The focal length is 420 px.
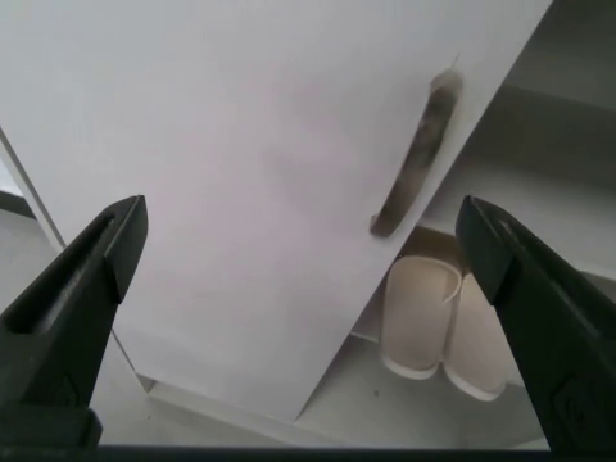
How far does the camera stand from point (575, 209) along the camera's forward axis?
35.8 centimetres

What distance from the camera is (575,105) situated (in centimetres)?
39.9

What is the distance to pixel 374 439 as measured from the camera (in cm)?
59.1

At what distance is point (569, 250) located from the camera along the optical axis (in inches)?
13.19

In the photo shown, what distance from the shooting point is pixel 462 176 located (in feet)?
1.264

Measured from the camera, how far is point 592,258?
32.4 cm

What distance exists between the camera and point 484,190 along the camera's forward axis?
377 mm
